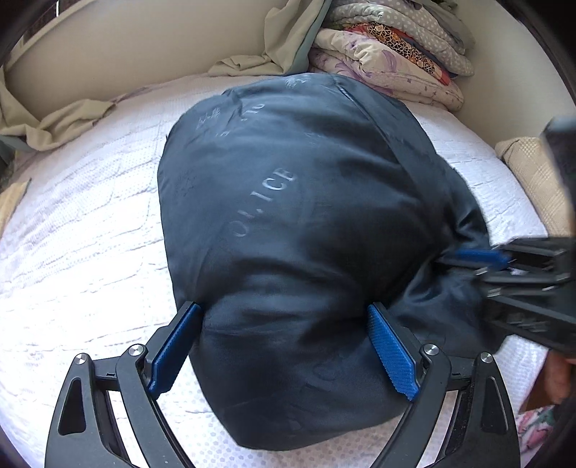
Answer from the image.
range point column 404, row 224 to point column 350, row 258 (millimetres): 39
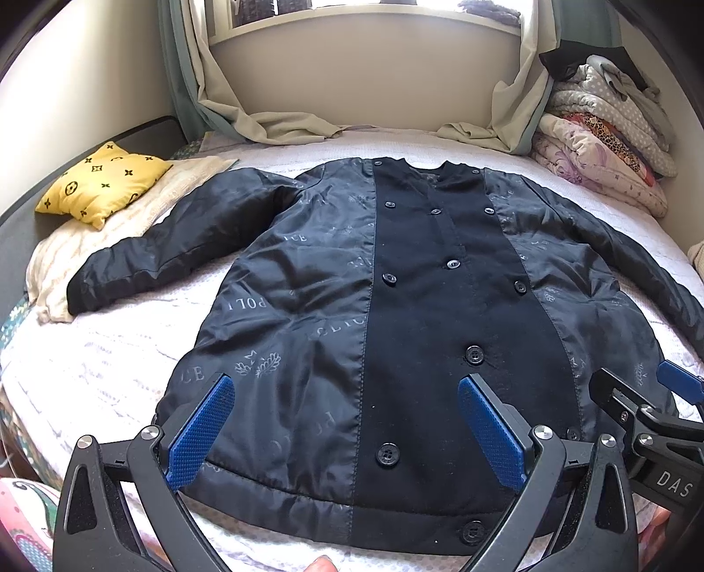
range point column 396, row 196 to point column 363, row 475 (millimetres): 374
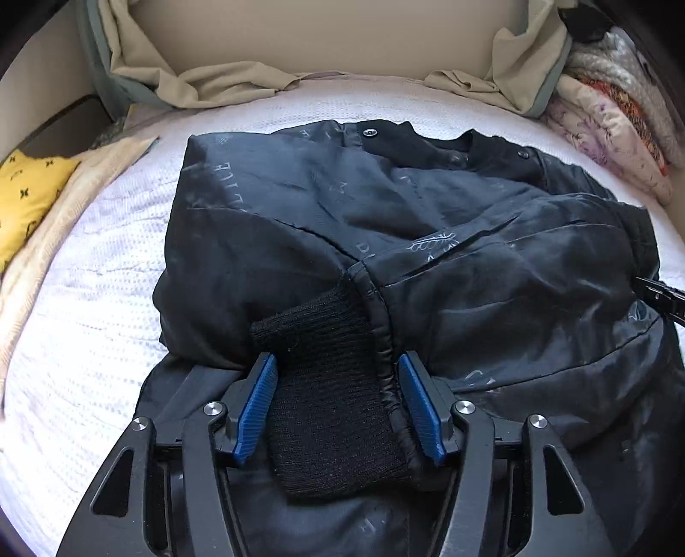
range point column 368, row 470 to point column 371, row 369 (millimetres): 40
